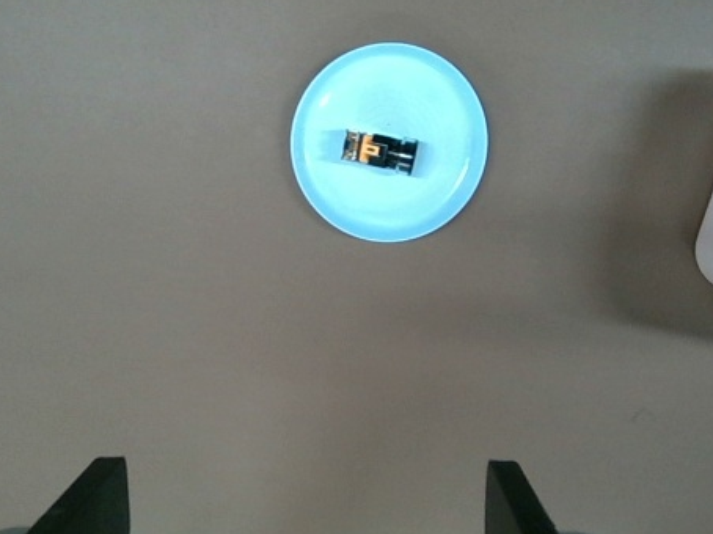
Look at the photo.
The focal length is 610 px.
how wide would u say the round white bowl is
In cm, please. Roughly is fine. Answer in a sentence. I can't see the round white bowl here.
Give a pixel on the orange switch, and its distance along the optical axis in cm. column 379, row 151, 56 cm
